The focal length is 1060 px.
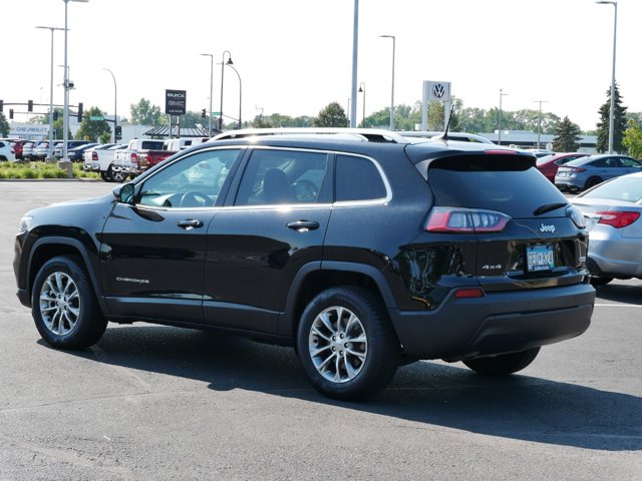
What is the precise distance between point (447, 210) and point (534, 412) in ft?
4.61

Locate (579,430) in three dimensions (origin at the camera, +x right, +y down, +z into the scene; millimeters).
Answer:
(1520, 1119, 6254)

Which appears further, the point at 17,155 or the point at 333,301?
the point at 17,155

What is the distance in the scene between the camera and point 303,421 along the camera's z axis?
6.31 m

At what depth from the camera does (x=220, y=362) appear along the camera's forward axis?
8133 millimetres

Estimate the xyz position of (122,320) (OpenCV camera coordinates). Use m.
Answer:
(-1.52, 0.61, 8.16)

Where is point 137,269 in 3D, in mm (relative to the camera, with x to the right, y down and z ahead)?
(-1368, 214, 7938)

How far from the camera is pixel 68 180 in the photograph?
160ft

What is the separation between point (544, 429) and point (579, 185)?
33.4m

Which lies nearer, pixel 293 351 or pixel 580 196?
pixel 293 351

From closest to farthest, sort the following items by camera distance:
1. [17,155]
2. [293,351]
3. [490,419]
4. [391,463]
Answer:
1. [391,463]
2. [490,419]
3. [293,351]
4. [17,155]

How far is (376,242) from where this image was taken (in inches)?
261

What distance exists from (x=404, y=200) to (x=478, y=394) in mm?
1524

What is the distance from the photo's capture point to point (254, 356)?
27.7ft

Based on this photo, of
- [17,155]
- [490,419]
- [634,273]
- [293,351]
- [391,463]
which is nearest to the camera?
[391,463]

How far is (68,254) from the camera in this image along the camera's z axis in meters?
8.57

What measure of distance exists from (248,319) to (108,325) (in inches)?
113

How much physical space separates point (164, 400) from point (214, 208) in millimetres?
1503

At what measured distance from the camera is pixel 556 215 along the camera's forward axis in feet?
23.0

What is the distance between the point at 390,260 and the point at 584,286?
4.79ft

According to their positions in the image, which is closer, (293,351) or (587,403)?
(587,403)

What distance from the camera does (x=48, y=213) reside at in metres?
8.52

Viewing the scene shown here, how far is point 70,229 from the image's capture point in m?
8.32
